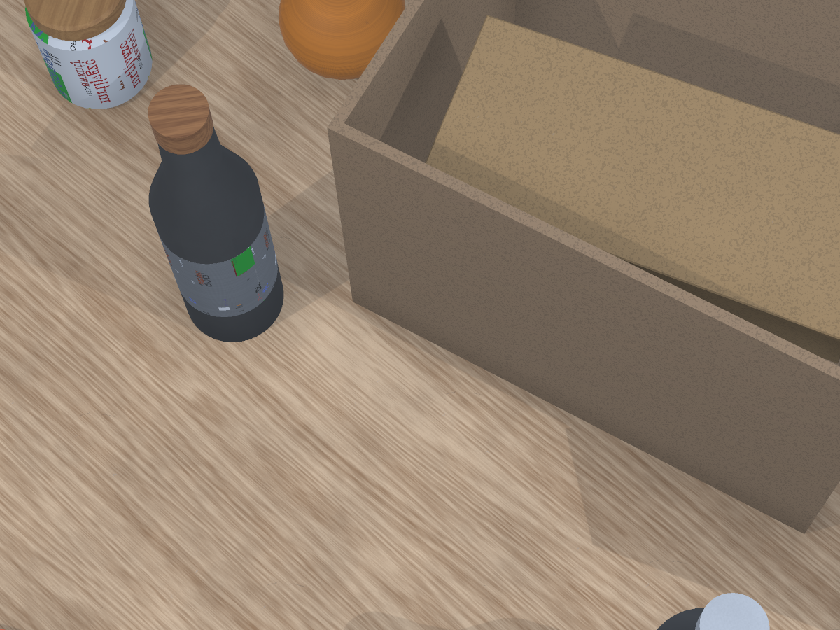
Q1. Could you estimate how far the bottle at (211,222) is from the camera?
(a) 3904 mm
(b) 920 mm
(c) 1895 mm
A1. b

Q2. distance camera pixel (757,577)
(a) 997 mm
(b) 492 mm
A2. a

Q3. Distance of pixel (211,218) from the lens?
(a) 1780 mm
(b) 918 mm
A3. b

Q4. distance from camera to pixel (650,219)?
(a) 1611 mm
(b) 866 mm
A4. b

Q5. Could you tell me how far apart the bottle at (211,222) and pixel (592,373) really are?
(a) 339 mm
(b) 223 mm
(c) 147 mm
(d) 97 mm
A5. b

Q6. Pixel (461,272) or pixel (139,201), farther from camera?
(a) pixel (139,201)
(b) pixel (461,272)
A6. a

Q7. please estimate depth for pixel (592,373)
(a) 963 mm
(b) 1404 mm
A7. a

